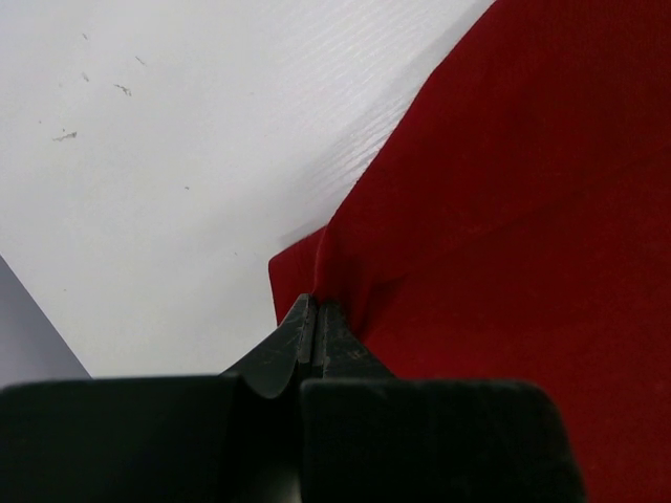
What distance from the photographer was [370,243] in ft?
0.59

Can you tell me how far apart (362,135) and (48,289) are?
0.26 meters

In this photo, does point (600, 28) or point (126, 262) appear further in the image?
point (126, 262)

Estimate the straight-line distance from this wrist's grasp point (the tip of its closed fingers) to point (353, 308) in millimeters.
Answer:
31

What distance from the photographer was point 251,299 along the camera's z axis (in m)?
0.24

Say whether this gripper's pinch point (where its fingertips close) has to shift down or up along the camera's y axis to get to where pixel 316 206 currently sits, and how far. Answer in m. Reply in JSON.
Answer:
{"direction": "up", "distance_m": 0.042}

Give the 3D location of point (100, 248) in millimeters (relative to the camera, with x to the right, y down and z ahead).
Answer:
(-156, -6, 266)

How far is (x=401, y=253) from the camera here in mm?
184

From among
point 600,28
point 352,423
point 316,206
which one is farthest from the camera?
point 316,206

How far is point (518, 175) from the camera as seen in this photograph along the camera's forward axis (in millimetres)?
163

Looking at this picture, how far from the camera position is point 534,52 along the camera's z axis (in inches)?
5.89

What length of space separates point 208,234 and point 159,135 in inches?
2.33

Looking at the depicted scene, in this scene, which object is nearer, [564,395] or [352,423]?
[352,423]

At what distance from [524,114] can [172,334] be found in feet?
0.79

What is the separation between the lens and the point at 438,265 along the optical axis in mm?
192

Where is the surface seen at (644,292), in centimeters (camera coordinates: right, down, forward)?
(12.6, 1.5, 16.8)

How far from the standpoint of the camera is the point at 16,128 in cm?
25.5

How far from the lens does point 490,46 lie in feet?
0.51

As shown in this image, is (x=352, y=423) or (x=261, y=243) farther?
(x=261, y=243)

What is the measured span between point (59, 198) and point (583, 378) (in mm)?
319

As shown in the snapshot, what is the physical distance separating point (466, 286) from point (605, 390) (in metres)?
0.08

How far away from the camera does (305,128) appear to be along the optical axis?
0.641 ft

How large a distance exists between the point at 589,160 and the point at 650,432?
130 millimetres

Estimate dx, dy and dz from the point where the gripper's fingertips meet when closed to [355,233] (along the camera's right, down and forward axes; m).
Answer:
(0.013, -0.027, 0.029)

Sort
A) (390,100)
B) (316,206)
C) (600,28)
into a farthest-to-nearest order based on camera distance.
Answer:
(316,206) → (390,100) → (600,28)

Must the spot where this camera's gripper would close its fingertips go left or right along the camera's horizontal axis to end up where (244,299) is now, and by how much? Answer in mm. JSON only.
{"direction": "left", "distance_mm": 49}

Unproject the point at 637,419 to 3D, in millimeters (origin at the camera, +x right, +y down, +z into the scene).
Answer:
(137, 74, 186)
